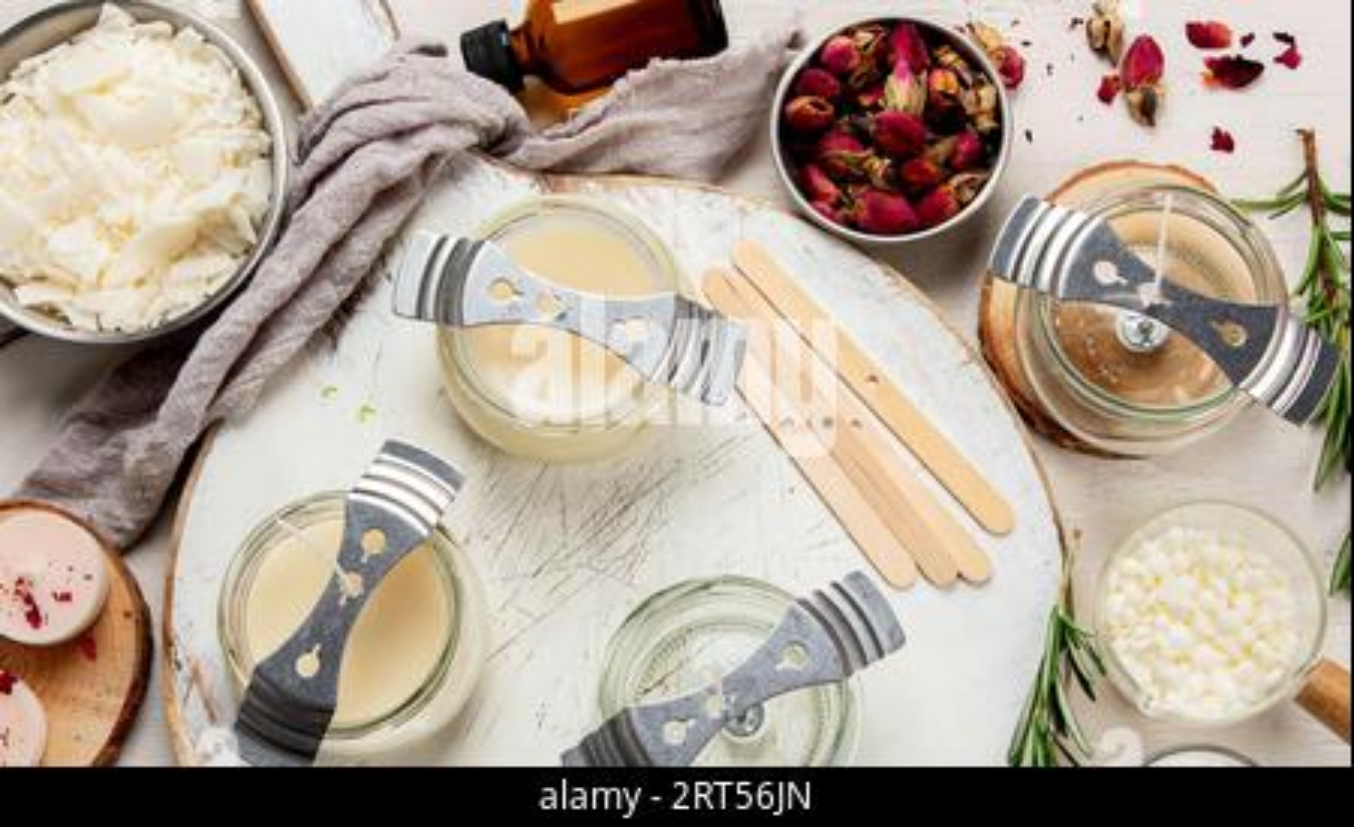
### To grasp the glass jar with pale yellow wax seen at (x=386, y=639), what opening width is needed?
76 mm.

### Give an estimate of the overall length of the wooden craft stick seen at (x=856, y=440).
116 mm.

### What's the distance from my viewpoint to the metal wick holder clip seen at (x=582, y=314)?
782 mm.

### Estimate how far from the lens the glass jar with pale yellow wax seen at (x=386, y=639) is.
785 mm.

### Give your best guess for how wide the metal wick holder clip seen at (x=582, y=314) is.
21 mm.

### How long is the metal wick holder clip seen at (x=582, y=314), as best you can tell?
99 mm.

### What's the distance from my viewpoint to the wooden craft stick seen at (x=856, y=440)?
819 mm.

